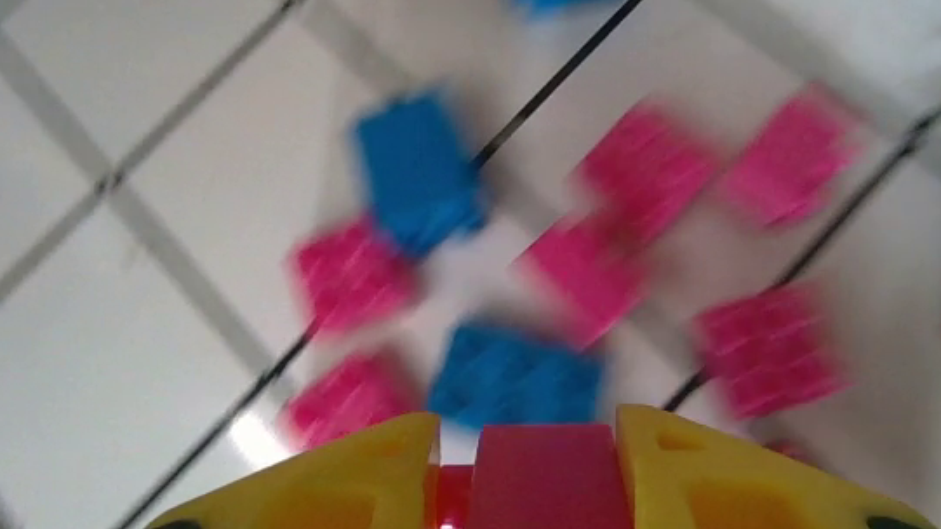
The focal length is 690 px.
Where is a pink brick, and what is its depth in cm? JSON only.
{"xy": [767, 357], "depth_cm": 18.8}
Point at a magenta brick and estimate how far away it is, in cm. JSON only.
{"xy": [647, 169], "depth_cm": 20.5}
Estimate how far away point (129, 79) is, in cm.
26.6
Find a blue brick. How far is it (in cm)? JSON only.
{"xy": [501, 374], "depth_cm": 19.9}
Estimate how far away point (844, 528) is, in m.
0.060
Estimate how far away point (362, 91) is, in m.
0.249
